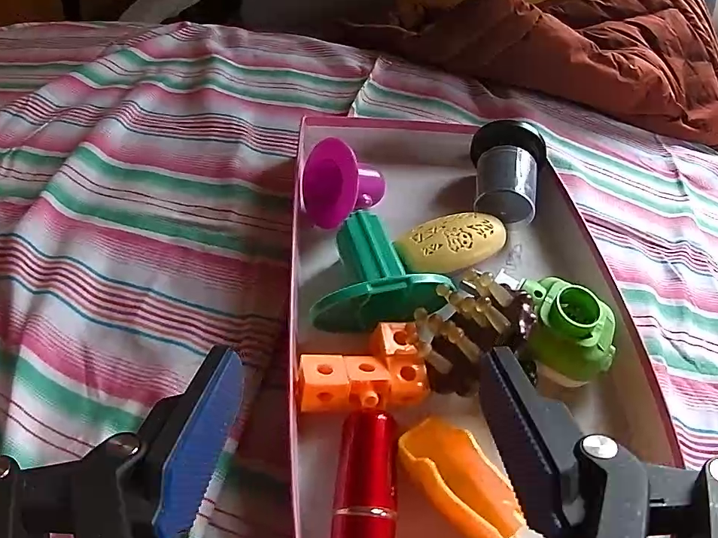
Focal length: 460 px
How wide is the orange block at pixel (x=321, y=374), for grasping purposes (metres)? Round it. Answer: I'd say 0.02 m.
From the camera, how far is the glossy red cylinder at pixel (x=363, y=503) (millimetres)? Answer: Maybe 159 mm.
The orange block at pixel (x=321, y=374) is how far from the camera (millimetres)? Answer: Looks like 200 mm.
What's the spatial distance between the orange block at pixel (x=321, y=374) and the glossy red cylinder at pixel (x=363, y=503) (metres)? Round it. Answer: About 0.06 m.
